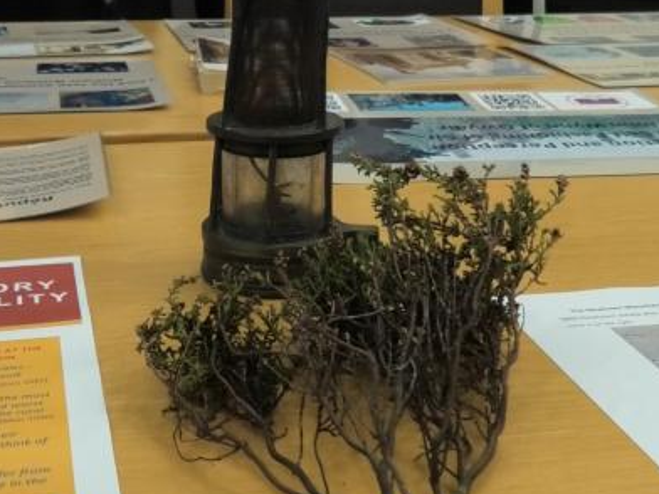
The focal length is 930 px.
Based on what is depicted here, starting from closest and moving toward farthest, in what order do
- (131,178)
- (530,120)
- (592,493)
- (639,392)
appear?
1. (592,493)
2. (639,392)
3. (131,178)
4. (530,120)

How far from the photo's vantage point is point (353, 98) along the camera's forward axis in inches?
43.0

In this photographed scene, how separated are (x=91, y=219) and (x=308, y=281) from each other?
0.32 metres

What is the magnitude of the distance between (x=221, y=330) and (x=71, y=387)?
10cm

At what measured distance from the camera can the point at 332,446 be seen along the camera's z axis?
0.47m

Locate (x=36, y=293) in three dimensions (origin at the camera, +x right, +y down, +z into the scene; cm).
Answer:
(-20, 3, 61)

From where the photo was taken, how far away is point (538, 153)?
94 cm

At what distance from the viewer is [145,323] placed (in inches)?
20.6

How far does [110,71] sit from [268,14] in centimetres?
66

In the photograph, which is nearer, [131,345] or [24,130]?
[131,345]

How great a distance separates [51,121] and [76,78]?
0.62ft

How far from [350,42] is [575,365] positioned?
920mm

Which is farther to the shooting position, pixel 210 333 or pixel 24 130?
pixel 24 130

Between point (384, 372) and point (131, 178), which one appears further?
point (131, 178)

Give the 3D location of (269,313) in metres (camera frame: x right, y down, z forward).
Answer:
(-0.03, 0.04, 0.53)

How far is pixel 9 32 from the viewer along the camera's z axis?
1.39 meters

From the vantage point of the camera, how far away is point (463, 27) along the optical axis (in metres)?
1.55

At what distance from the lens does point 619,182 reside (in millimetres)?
890

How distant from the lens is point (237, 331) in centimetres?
47

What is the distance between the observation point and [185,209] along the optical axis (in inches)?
30.6

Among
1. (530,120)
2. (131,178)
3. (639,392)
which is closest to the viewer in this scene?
(639,392)

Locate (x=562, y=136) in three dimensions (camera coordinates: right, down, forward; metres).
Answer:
(0.23, -0.11, 1.00)

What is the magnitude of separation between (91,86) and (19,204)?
390 mm
